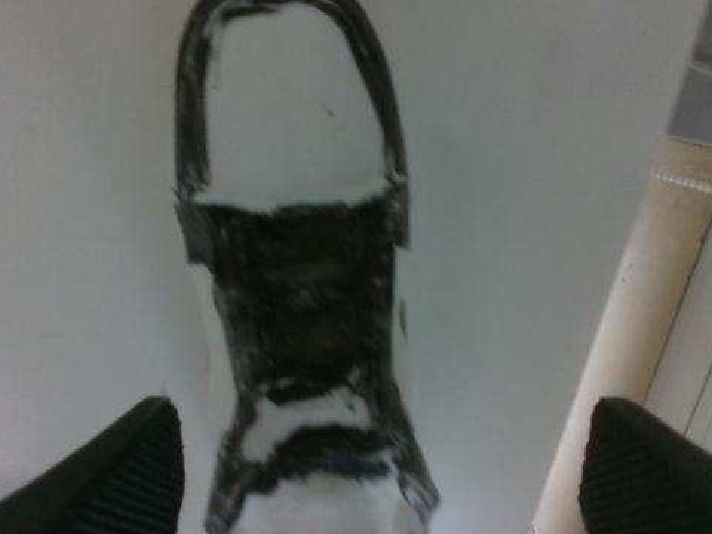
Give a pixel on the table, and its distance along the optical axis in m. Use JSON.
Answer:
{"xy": [9, 223], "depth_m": 0.164}

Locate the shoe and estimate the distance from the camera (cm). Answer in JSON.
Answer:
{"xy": [298, 282], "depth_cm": 13.0}

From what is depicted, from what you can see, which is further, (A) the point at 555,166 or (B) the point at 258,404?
(A) the point at 555,166

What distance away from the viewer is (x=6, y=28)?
0.502ft

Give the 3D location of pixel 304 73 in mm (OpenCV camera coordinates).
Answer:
(-10, -38, 131)

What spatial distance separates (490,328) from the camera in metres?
0.188

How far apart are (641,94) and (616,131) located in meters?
0.011

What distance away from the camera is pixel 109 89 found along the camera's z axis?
6.28 inches

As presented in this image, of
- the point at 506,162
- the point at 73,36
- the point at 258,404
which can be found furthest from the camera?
the point at 506,162

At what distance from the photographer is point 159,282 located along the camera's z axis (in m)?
0.173

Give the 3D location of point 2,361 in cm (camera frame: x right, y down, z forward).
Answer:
(-9.2, 2.5, 17.3)

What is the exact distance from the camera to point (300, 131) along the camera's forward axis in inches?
5.18

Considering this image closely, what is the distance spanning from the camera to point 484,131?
0.568 feet

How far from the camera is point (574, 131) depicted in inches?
6.93

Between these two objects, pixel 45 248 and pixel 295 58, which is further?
pixel 45 248

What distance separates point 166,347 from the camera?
0.178 m

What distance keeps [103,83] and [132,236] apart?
0.037 metres

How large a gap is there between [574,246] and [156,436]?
0.413ft

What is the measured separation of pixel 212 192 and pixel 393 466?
0.063 m
